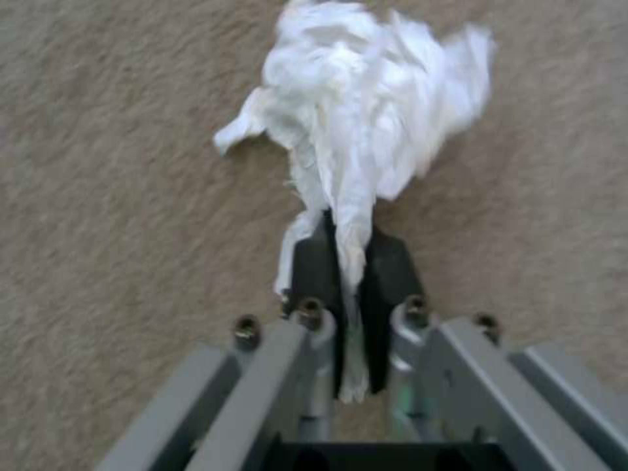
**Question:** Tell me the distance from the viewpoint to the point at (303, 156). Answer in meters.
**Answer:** About 0.137 meters

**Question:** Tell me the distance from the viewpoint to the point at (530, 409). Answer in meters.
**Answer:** About 0.059 meters

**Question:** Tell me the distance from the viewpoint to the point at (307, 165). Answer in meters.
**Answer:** About 0.136 meters

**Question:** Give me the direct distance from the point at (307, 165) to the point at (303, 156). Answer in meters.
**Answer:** About 0.003 meters

